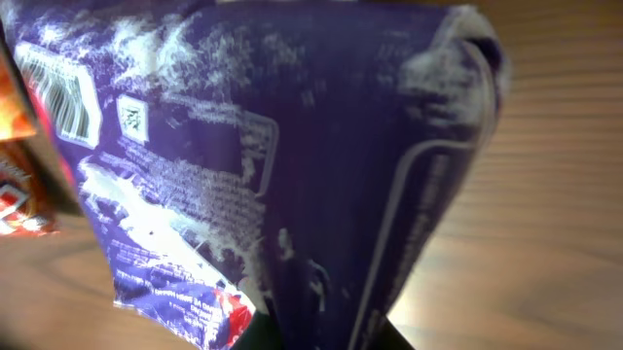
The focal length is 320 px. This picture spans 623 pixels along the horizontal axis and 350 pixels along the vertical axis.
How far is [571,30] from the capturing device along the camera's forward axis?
4.23 inches

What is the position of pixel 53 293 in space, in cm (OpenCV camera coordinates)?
(-21.5, 10.0, 26.2)

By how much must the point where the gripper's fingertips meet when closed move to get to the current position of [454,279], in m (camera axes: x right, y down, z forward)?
(0.079, 0.023, 0.076)

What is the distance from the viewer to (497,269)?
0.162 m

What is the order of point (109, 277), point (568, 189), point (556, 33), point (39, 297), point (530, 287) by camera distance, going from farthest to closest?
point (39, 297) → point (109, 277) → point (530, 287) → point (568, 189) → point (556, 33)

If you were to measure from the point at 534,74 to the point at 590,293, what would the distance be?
120 mm

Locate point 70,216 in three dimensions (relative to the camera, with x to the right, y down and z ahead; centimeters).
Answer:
(-15.9, 2.9, 20.9)

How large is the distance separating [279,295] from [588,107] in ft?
0.431

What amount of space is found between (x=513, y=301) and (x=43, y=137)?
0.278 metres

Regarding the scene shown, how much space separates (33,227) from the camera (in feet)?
0.606

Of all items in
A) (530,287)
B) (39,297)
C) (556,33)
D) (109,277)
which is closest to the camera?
(556,33)

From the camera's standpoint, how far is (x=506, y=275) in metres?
0.163

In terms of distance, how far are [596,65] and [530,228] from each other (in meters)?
0.074

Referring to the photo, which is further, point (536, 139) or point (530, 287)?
point (530, 287)

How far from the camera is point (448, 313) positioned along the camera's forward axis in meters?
0.183

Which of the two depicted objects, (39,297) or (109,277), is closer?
(109,277)

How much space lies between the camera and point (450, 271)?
16.9 cm

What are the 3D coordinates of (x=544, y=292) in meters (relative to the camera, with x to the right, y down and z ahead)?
(0.123, 0.062, 0.163)

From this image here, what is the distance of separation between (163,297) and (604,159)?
183 millimetres

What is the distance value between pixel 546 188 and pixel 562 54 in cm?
5.6

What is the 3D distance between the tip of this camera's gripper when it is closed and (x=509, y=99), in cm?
10.4

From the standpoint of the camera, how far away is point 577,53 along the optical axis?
0.110m

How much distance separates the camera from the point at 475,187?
0.142 meters

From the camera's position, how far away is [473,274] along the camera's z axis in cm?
16.6

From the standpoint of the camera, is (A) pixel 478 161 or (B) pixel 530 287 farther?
(B) pixel 530 287

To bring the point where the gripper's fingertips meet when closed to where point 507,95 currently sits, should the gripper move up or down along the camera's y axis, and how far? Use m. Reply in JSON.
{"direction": "up", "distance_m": 0.065}

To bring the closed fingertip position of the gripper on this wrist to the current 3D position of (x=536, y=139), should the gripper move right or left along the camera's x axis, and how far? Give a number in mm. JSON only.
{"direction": "right", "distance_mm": 93}
